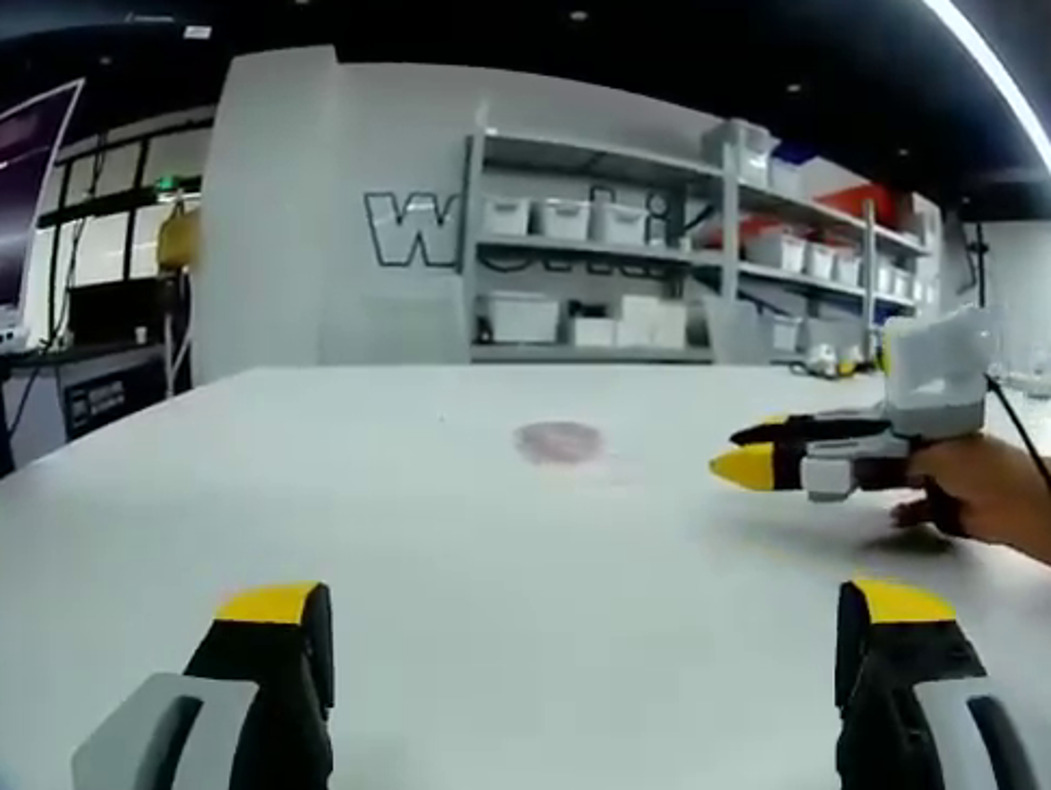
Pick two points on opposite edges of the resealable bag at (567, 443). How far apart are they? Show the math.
Physical span ≈ 8.7 cm
Edges: (515, 443), (602, 443)
Apparent span = 602 - 515 = 87 px
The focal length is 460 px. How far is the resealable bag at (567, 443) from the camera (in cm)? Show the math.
Depth = focal length * physical span / apparent span = 460 * 8.7 / 87 = 46.0 cm
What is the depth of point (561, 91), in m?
2.750
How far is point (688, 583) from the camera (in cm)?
21.7
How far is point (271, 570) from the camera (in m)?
0.187
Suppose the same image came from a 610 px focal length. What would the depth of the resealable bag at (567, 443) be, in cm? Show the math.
Depth = focal length * physical span / apparent span = 610 * 8.7 / 87 = 61.0 cm
